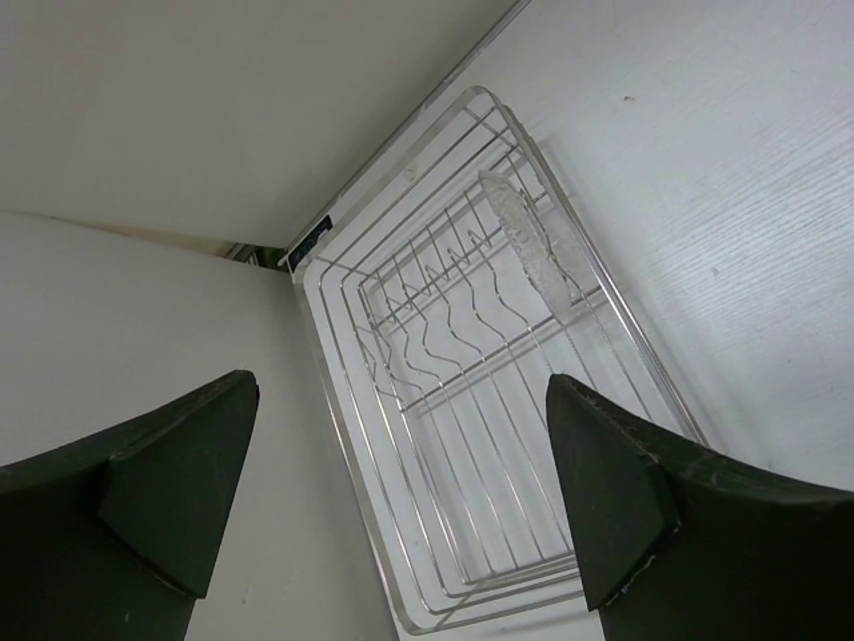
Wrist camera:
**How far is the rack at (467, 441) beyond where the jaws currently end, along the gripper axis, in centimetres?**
18.0 cm or so.

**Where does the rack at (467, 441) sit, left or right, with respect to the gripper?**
Looks like right.

